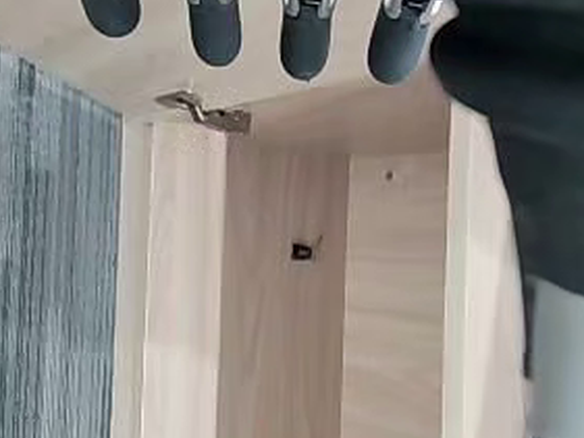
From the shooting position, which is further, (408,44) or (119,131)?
(119,131)

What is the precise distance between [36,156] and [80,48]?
155 millimetres

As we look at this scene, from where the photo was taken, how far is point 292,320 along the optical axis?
863 mm

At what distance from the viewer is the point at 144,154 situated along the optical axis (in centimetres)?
72.7

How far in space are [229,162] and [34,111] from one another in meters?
0.23

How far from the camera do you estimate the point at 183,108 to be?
0.66 m

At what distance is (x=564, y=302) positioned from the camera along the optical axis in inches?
2.89

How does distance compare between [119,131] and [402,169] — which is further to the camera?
[402,169]

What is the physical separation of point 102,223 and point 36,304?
117 mm

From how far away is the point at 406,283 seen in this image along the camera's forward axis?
85.7 centimetres

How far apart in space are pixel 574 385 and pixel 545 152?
29 millimetres

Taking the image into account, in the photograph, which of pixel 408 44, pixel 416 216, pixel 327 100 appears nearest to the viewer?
pixel 408 44

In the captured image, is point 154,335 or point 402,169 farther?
point 402,169

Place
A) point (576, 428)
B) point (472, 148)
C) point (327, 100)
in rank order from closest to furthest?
point (576, 428), point (472, 148), point (327, 100)

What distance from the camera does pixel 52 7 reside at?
1.722ft

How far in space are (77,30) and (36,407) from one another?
0.40 metres

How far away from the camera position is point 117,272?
749 millimetres

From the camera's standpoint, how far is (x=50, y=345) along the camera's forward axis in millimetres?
698

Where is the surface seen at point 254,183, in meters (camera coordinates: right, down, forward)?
(-0.047, -0.045, 0.818)

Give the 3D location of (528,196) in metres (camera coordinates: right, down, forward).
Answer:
(0.025, -0.002, 0.072)

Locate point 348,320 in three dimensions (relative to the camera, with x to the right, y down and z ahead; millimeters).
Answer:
(79, 144, 925)

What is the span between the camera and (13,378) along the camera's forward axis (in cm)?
66.9

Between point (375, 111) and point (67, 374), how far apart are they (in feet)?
1.43
